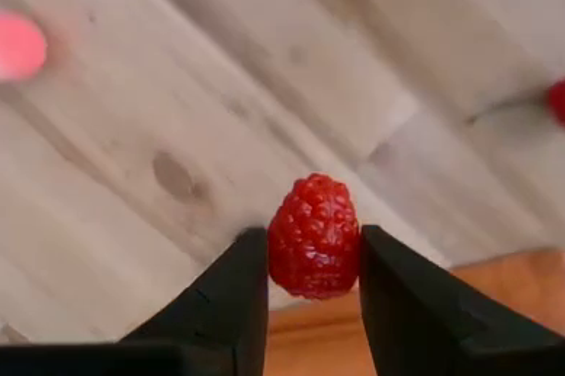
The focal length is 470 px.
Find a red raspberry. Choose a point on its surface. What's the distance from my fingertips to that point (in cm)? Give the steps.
Where the fingertips would meet: at (319, 247), depth ≈ 10.9 cm
Red raspberry: at (315, 237), depth ≈ 9.9 cm
Ahead = object depth - fingertip depth = 9.9 - 10.9 = -1.0 cm
Right of the fingertips ≈ -0.2 cm
Down from the fingertips ≈ -0.4 cm
Distance = √(ahead² + right² + down²) = √((-1.0)² + (-0.2)² + (-0.4)²) = 1.1 cm
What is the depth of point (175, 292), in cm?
26.2
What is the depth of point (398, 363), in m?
0.078
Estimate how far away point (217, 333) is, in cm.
6.1
